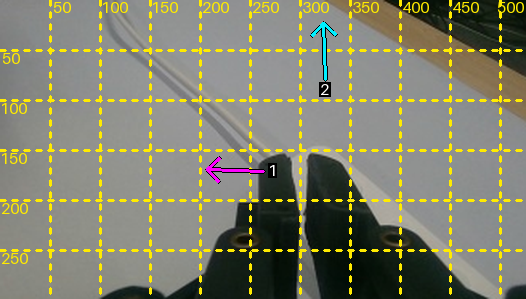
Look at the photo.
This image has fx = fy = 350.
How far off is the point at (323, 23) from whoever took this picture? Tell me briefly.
The point at (323, 23) sits about 43.7 centimetres away.
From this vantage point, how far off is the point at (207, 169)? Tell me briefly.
I'd say 28.8 centimetres.
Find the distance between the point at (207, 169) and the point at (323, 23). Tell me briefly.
It comes to 25.7 centimetres.
